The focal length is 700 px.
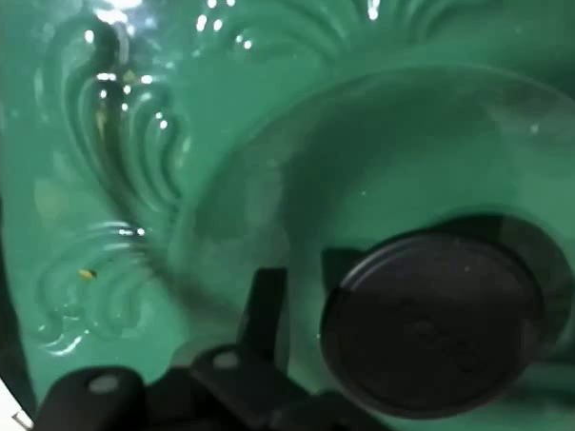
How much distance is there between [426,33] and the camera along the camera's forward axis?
5.82 inches

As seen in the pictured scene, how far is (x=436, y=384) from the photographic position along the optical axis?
0.164 metres

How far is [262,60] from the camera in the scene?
152mm

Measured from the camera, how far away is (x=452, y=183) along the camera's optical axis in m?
0.162

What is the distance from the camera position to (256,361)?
0.117 metres

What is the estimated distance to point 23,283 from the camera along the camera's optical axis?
18.3cm

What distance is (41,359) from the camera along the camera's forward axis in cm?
19.3

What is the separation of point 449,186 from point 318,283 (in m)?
0.040

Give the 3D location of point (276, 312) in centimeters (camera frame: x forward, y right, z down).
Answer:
(13.5, -0.2, 1.9)

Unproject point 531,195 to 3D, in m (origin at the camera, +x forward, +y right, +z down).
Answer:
(0.163, 0.059, -0.005)

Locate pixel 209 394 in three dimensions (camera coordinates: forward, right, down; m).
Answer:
(0.111, -0.012, 0.028)

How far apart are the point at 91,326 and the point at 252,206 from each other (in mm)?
55

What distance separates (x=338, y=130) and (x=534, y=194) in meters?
0.050

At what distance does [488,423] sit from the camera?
193 mm

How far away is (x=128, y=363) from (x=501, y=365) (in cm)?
9.6

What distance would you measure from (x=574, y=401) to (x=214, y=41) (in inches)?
5.40

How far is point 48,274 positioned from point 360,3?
0.334 ft

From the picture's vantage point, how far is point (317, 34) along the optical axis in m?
0.149
